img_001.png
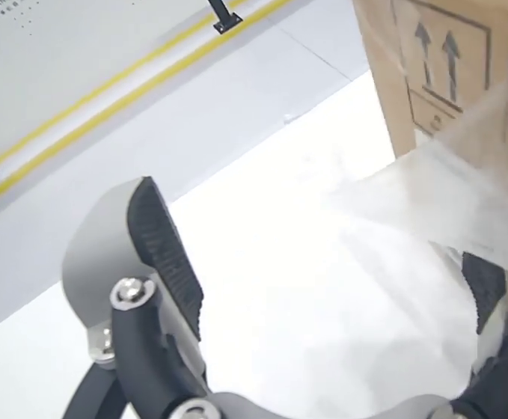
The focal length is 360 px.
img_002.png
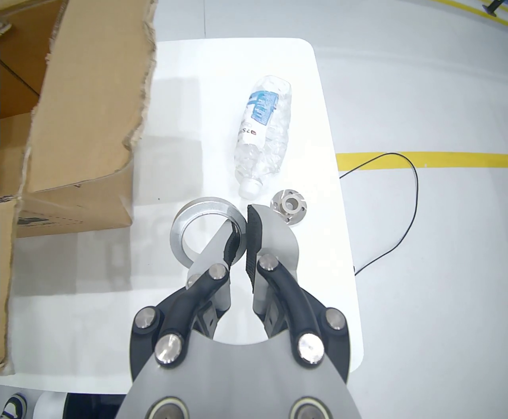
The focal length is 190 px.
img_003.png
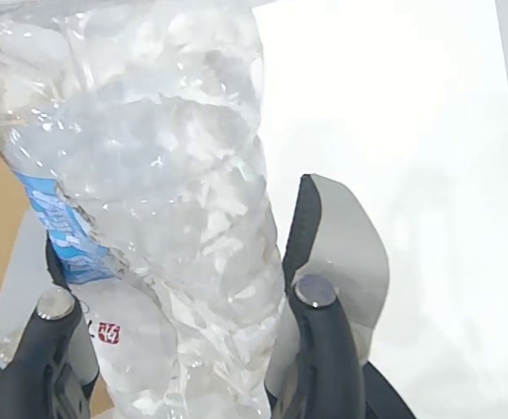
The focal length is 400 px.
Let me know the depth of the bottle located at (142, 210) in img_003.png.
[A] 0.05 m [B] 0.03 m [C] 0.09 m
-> [C]
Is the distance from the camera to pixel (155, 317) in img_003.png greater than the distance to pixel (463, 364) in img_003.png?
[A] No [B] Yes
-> [A]
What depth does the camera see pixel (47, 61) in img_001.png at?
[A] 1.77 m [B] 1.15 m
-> [A]
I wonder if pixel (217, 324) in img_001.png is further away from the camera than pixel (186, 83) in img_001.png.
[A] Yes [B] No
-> [B]
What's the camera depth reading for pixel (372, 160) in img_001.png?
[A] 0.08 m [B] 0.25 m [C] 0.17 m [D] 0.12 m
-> [B]
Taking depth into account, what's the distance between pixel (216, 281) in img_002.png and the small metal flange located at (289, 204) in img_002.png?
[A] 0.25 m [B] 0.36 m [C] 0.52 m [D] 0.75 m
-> [A]
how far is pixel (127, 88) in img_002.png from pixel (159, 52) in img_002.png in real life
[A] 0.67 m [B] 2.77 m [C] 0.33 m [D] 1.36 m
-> [C]
